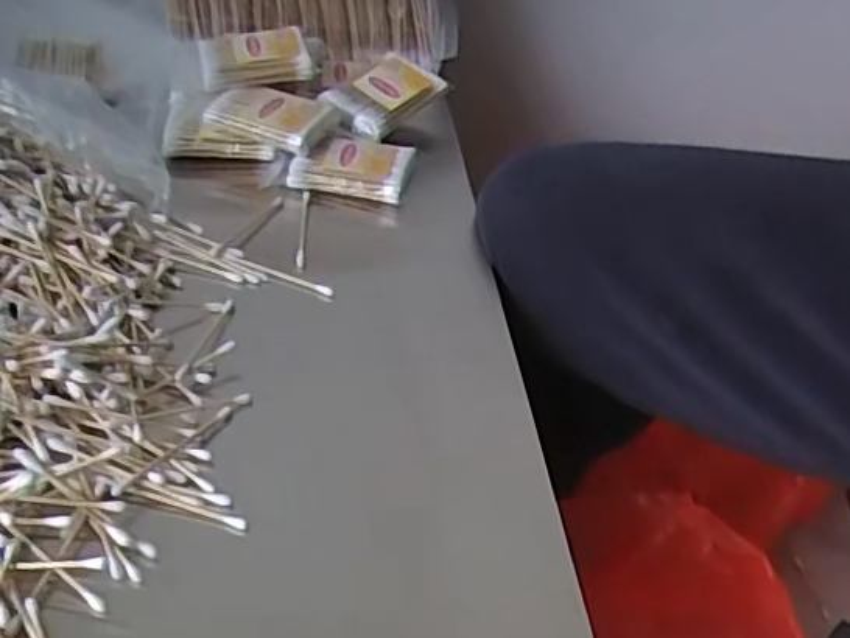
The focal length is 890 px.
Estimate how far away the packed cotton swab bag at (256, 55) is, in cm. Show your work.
Edge pixels: (200, 66), (309, 52)
Physical size ≈ 7.4 cm
Size in pixels = sqrt((309 - 200)^2 + (66 - 52)^2) = 110 px
Depth = focal length * physical size / size in pixels = 890 * 7.4 / 110 = 59.9 cm
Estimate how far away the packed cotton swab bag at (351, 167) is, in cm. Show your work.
Edge pixels: (292, 159), (408, 177)
Physical size ≈ 7.6 cm
Size in pixels = sqrt((408 - 292)^2 + (177 - 159)^2) = 117 px
Depth = focal length * physical size / size in pixels = 890 * 7.6 / 117 = 57.8 cm
